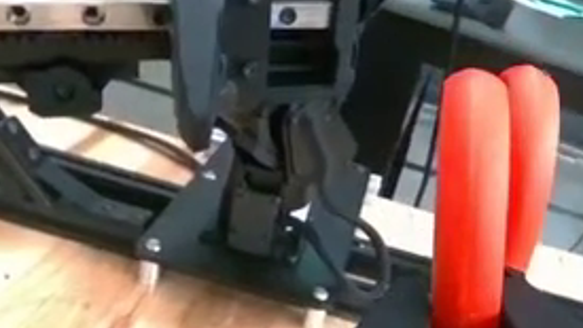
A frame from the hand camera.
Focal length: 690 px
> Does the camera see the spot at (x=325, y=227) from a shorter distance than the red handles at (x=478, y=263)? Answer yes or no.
No
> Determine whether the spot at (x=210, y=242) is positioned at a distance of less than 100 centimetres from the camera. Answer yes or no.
Yes
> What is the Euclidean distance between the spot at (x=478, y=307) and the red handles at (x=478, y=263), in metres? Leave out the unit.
0.006
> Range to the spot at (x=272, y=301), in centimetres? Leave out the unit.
43.6
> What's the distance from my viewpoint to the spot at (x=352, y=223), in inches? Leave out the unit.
17.8
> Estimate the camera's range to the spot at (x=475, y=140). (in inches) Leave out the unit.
3.3
